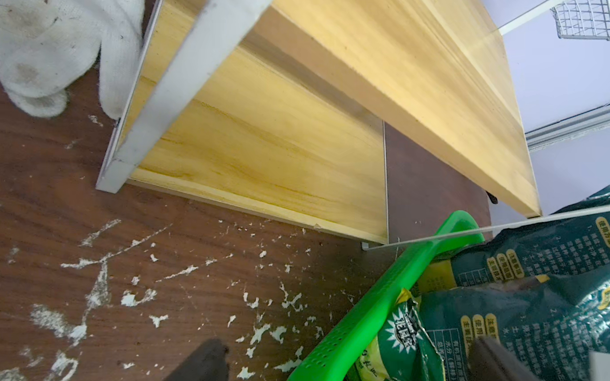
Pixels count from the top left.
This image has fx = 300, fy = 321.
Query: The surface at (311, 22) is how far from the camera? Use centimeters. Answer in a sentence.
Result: The estimated depth of the surface at (311, 22) from the camera is 9.4 cm.
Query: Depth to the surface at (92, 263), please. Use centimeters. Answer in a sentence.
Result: The camera sees the surface at (92, 263) at a depth of 22.2 cm.
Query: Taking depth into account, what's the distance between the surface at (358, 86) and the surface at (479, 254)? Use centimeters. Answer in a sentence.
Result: The direct distance between the surface at (358, 86) and the surface at (479, 254) works out to 28.3 cm.
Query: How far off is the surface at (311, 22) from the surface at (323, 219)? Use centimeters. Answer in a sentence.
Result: The surface at (323, 219) and the surface at (311, 22) are 23.5 cm apart.
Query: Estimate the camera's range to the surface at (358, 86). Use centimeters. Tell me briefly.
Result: The camera depth at the surface at (358, 86) is 11.1 cm.
